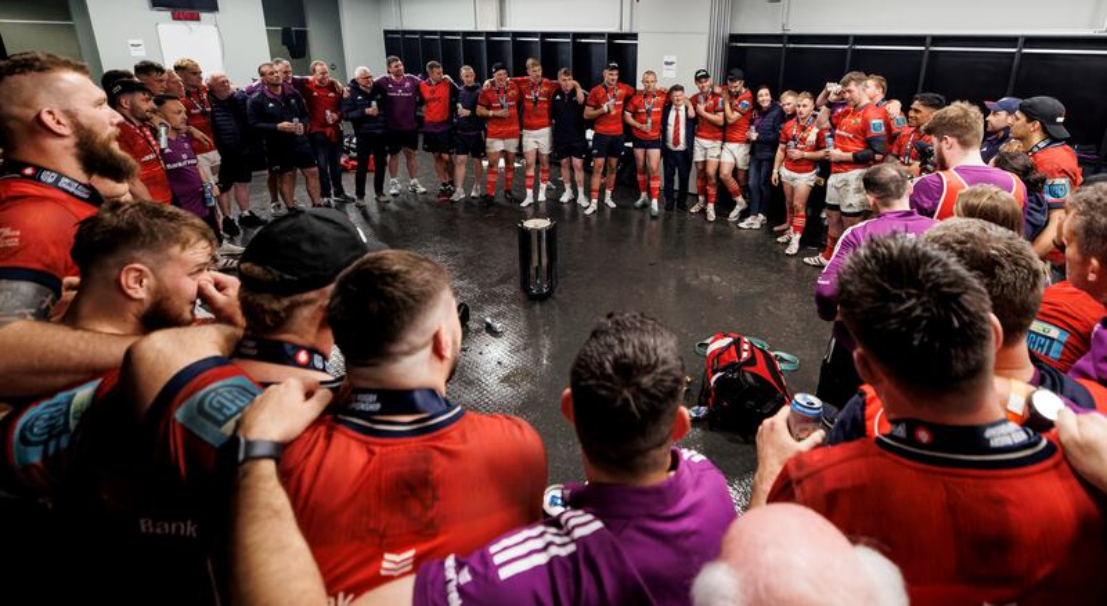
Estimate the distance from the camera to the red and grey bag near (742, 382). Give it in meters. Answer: 2.96 m.
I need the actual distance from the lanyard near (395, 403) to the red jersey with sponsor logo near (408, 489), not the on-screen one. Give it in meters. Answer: 0.15 m.
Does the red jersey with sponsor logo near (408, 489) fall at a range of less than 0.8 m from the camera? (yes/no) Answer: No.
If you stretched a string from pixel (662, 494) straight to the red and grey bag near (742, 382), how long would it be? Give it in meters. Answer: 1.91 m.
